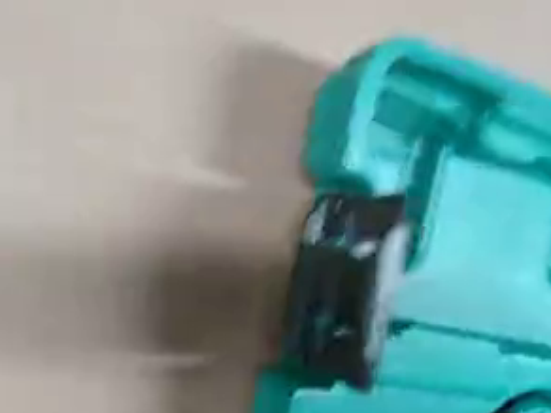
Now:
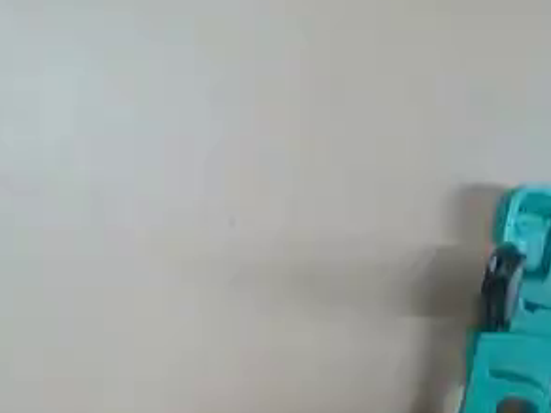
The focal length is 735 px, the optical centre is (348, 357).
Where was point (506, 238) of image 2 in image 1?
[349, 163]
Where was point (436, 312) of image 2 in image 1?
[188, 338]
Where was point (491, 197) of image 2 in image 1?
[302, 76]
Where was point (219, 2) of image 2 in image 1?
out of view
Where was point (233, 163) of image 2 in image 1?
out of view
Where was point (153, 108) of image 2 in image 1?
out of view
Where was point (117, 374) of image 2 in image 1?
out of view
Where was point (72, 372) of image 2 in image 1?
out of view
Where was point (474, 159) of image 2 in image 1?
out of view
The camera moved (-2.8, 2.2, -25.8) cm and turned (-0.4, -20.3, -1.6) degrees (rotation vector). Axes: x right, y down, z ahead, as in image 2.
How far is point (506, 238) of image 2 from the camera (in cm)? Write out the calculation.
Match in image 1: (349, 163)
Lens distortion: small
With the camera's turn undone = (349, 163) rotated by (0.4, 20.3, 1.6) degrees = (627, 148)
Shift in x = 627 − 506 = 121 px
Pixels from centre = 627 − 348 = 279 px
Depth = (focal length × move right − pixels from centre × move ahead) ÷ shift = (735 × (-2.8) − 279 × (-25.8)) ÷ 121 = (-2058 − (-7198.2)) ÷ 121 = 5140.2 ÷ 121 = 42.5 cm
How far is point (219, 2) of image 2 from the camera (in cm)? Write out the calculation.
Match in image 1: out of view, so can't triangulate
Depth by eye ≈ 40.3 cm
